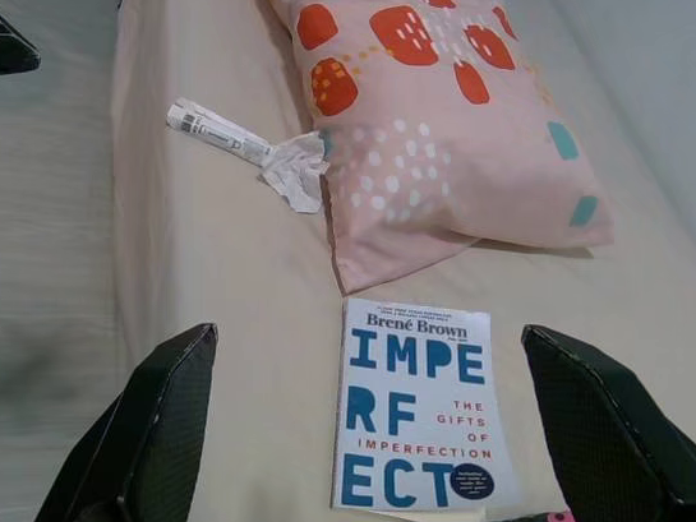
farther from viewpoint the book at x=411, y=406 vs pixel x=344, y=507: book at x=411, y=406
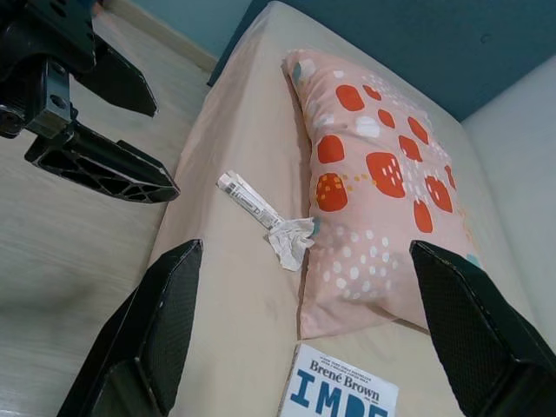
farther from viewpoint the book at x=342, y=387 vs the pillow at x=383, y=182: pillow
